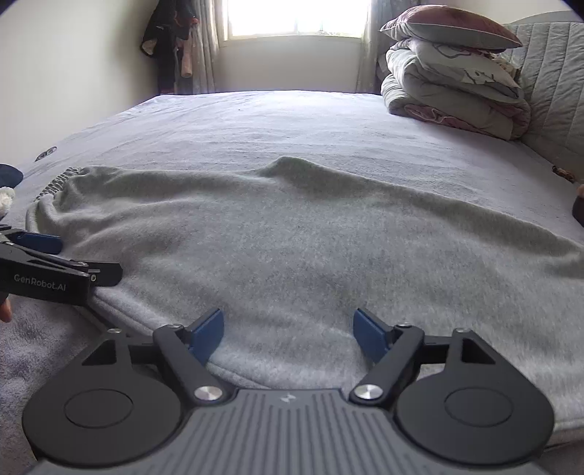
[request] Say how much deeper the point at column 494, row 106 sits than the point at column 490, row 287. Answer in inches. A rough figure will do. Use a full sentence.
[reply] The front-to-back separation from the point at column 490, row 287 back to the point at column 494, row 106 is 18 inches.
[request] Along the viewing direction, how far away is the point at column 177, row 36, in inches? A rough figure will do. Use a full sentence.
[reply] In camera coordinates, the point at column 177, row 36 has a depth of 67 inches.
[request] Camera distance of the point at column 381, row 35, in inches? A rough figure will do. Use a full sentence.
[reply] The depth of the point at column 381, row 35 is 65 inches.
[request] Which one is more distant from the lens: the point at column 284, row 26 or the point at column 128, row 204? Use a full sentence.
[reply] Of the point at column 284, row 26 and the point at column 128, row 204, the more distant from the viewpoint is the point at column 284, row 26.
[request] The point at column 128, row 204 from the point at column 381, row 35, distance, in inches? A rough figure will do. Use a full sentence.
[reply] The point at column 128, row 204 and the point at column 381, row 35 sit about 96 inches from each other.
[request] Can you measure the point at column 490, row 287 to the point at column 284, row 26, in inches? A rough figure will do. Use a full sentence.
[reply] A straight line from the point at column 490, row 287 to the point at column 284, row 26 would be 109 inches long.
